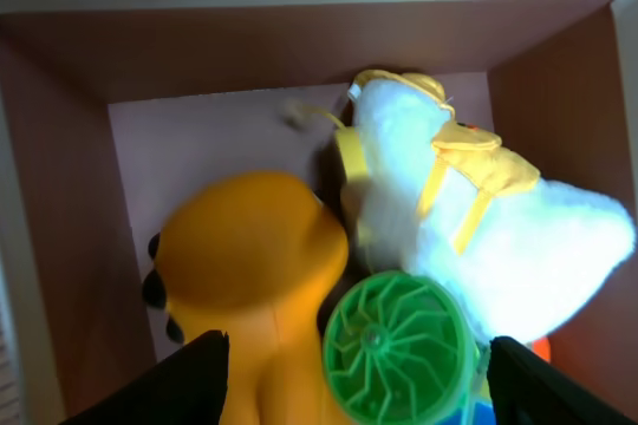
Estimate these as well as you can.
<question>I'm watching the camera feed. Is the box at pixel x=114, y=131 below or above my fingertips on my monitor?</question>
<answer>above</answer>
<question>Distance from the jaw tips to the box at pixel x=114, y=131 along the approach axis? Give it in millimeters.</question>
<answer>about 92 millimeters</answer>
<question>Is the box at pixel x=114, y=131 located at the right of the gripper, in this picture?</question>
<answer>no</answer>
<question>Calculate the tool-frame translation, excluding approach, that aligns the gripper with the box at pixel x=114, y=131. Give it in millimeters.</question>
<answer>left 106 millimeters, up 32 millimeters</answer>
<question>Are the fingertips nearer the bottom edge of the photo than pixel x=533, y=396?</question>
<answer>no</answer>
